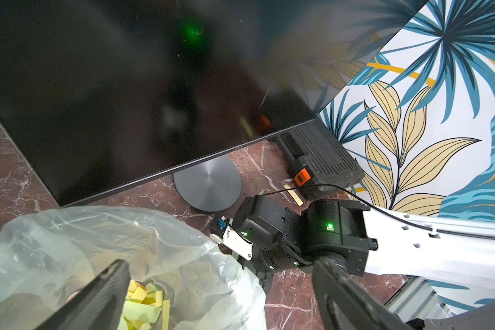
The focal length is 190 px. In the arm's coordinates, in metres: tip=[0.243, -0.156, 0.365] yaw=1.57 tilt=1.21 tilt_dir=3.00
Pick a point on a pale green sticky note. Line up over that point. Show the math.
Pale green sticky note: pixel (143, 312)
Spot straight below the gripper: (155, 313)
Offset right in the image: about -0.018 m
Offset up in the image: about 0.001 m
Image right, in the arm's axes = (cos(yaw), sin(yaw)) = (cos(1.57), sin(1.57)) = (0.001, 1.000)
Image up, in the arm's axes = (-sin(yaw), cos(yaw)) = (-1.000, 0.001)
Move = offset right * image right + offset up * image up = -0.018 * (0.001, 1.000) + 0.001 * (-1.000, 0.001) = (-0.001, -0.018) m
Goal = tip + move = (0.243, -0.156) + (-0.001, -0.018) = (0.242, -0.174) m
Length of the move = sqrt((-0.001)^2 + (-0.018)^2) = 0.018 m
Lined up before moving (within 0.02 m)? 0.018 < 0.02, so yes
